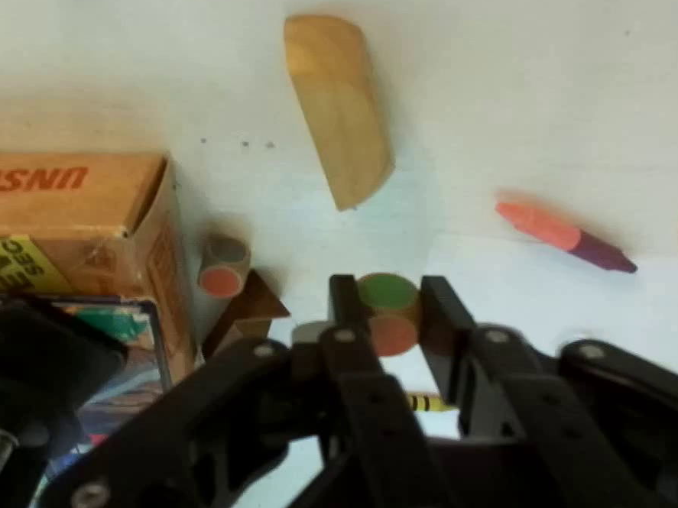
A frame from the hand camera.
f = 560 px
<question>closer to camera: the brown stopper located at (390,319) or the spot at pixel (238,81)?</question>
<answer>the brown stopper located at (390,319)</answer>
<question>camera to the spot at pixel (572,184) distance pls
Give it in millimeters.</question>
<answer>approx. 231 mm</answer>
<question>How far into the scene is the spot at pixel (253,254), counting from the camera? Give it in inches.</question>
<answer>approx. 9.7 in</answer>
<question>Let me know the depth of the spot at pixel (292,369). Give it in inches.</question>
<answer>approx. 4.8 in</answer>
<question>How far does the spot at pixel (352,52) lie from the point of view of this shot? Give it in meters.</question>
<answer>approx. 0.179 m</answer>
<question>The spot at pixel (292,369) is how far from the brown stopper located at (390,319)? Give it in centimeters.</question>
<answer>approx. 4.7 cm</answer>
